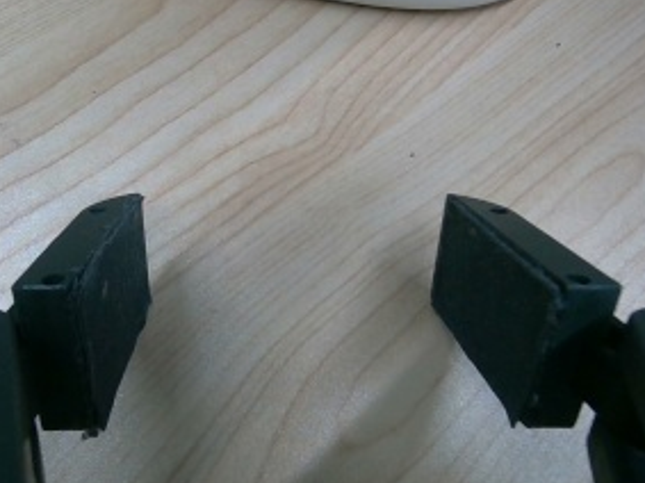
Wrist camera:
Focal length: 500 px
| depth of pixel <149, 208> | 11.0 centimetres. |
| pixel <233, 363> range from camera | 9.8 centimetres. |
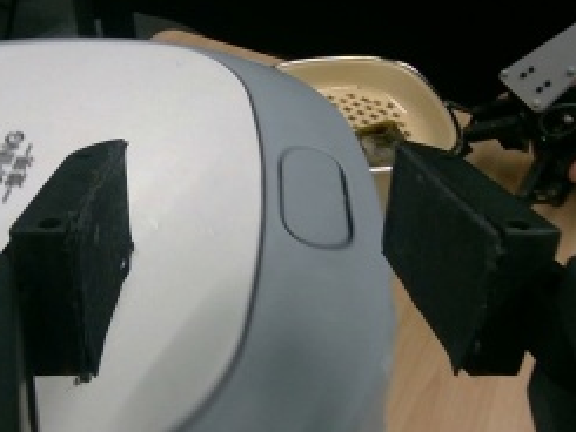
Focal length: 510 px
| depth of pixel <224, 170> | 16.1 centimetres. |
| pixel <558, 181> range from camera | 46.0 centimetres. |
